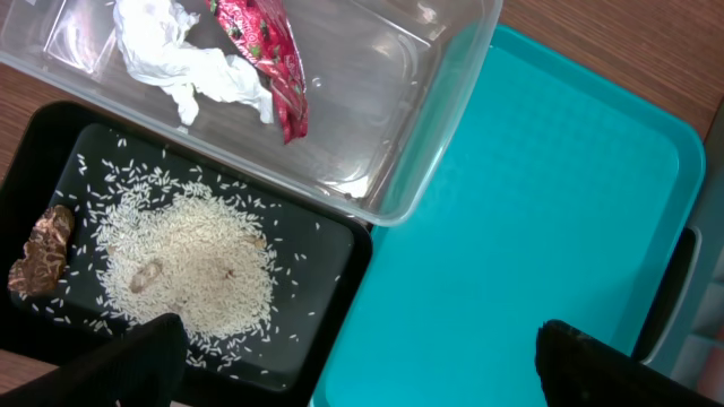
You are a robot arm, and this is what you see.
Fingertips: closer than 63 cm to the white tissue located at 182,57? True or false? true
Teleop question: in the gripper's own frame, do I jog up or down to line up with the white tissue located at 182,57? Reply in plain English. Move the gripper up.
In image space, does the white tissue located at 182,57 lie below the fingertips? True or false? False.
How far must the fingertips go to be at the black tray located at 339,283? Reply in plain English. About 24.8 cm.
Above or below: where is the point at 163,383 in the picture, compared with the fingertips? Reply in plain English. In the picture, the point at 163,383 is below the fingertips.
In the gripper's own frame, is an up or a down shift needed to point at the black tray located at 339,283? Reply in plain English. Go down.
